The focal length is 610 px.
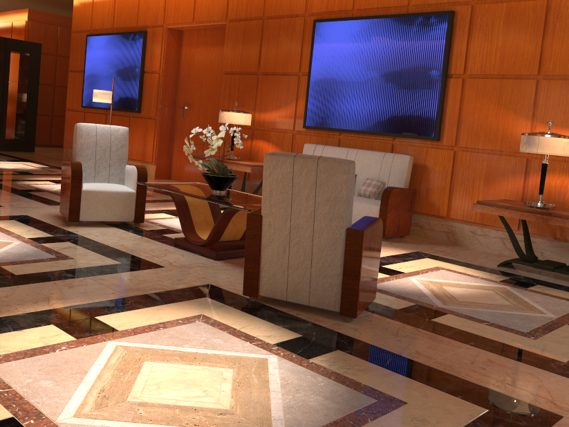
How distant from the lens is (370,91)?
7.51 meters

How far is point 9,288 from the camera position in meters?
3.63

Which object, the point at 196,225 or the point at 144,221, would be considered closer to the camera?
the point at 196,225

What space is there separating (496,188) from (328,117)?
7.82 feet

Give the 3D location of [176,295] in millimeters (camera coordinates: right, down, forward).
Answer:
(-679, 512, 3873)

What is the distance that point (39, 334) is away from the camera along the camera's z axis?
9.75 ft

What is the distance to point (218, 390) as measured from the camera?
2587mm

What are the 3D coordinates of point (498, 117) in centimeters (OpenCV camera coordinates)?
(227, -101, 652)

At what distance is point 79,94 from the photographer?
12211 millimetres

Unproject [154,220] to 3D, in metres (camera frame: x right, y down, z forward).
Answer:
(-1.39, 0.07, 6.50)

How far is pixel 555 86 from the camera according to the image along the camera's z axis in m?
6.13

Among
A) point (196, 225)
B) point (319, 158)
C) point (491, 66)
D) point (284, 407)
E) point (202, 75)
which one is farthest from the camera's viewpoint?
point (202, 75)

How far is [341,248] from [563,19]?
13.3 feet

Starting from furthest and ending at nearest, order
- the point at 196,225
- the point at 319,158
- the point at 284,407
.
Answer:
the point at 196,225 > the point at 319,158 > the point at 284,407

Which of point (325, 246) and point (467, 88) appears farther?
point (467, 88)

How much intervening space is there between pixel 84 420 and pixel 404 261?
156 inches

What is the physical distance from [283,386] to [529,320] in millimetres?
2206

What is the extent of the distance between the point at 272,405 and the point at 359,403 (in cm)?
38

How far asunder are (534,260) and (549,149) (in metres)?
1.09

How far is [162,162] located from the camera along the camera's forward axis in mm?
10716

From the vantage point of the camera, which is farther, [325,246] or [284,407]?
[325,246]

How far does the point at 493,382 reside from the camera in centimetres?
302

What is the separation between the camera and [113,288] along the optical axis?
3.86 metres
